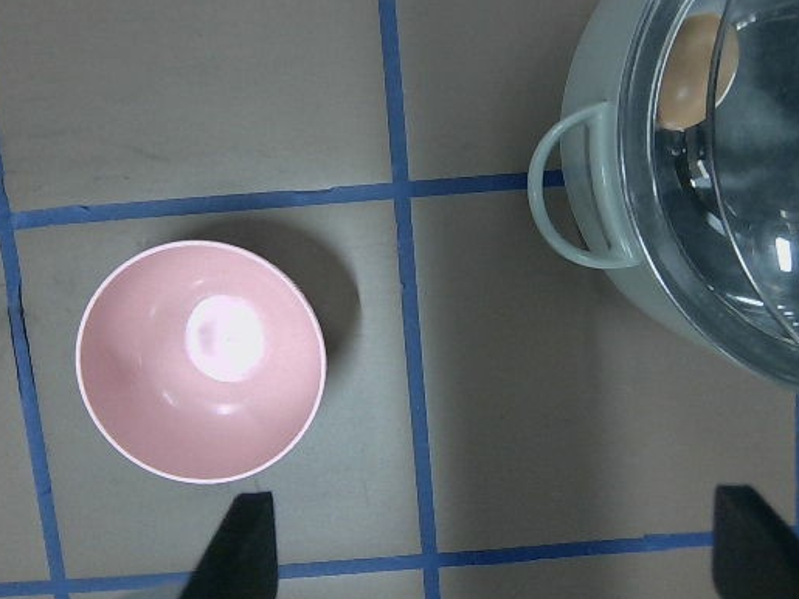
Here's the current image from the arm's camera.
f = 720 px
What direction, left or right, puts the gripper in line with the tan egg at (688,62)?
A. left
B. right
B.
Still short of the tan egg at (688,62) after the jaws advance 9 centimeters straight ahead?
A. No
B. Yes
B.
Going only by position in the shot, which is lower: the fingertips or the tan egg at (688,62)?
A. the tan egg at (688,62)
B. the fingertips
B.
